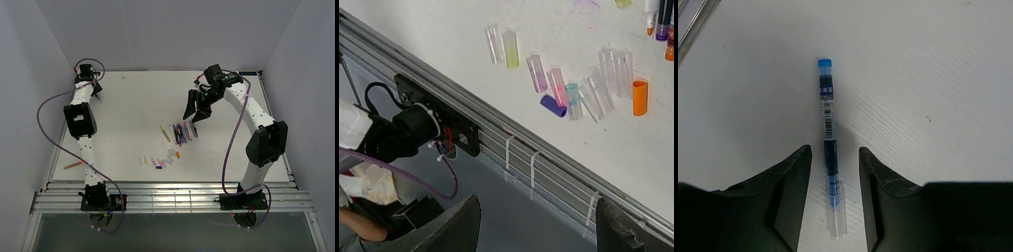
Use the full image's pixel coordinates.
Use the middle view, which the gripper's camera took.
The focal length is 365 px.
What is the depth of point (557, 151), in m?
0.469
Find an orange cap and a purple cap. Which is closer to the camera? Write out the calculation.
Orange cap: at (640, 97), depth ≈ 31.9 cm
Purple cap: at (552, 105), depth ≈ 39.8 cm
Depths: 31.9 < 39.8
Answer: orange cap
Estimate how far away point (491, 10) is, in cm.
38.9
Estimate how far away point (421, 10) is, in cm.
47.3
